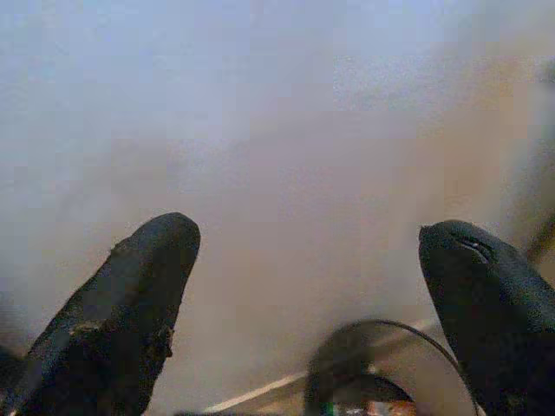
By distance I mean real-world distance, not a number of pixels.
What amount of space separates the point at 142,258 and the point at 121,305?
12 millimetres

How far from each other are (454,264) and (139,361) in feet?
0.237

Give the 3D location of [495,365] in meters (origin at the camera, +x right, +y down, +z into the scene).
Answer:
(0.042, 0.031, 0.070)

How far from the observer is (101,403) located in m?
0.061

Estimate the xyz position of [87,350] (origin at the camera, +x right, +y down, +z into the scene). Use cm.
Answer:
(-3.2, 2.3, 5.7)

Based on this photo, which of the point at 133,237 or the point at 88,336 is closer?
the point at 88,336

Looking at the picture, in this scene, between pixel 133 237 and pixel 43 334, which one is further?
pixel 133 237

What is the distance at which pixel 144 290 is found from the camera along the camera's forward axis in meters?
0.068

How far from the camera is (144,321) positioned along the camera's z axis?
0.069 meters

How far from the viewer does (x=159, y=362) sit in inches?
2.98

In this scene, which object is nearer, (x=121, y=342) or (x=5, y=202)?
(x=121, y=342)

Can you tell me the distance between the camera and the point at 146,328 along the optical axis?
0.228 ft

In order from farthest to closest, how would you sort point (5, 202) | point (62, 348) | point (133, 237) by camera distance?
point (5, 202) > point (133, 237) > point (62, 348)

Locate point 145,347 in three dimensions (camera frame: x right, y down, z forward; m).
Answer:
(-0.027, 0.027, 0.070)

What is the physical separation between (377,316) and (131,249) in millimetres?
593

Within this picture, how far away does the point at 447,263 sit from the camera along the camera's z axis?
0.087 metres

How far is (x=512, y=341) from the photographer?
65 mm

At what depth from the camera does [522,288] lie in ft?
0.217

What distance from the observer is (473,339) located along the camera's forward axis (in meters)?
0.076

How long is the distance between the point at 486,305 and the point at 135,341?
0.070m

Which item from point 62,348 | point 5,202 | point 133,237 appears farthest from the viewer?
point 5,202

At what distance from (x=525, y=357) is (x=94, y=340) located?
2.91 inches

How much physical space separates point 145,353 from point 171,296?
0.014 meters
